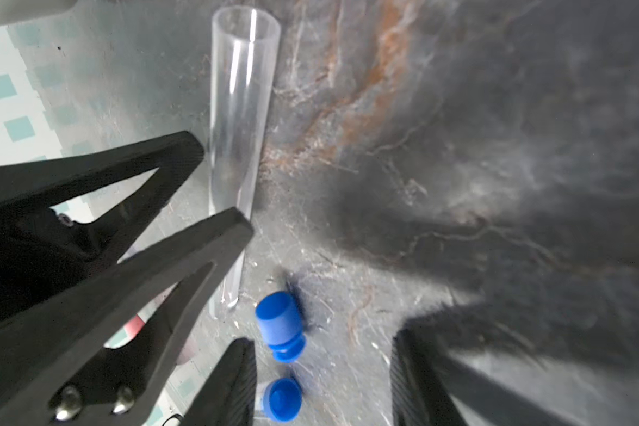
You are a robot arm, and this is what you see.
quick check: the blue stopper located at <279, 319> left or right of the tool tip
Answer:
Left.
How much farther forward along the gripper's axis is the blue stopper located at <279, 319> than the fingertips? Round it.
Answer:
About 0.03 meters.
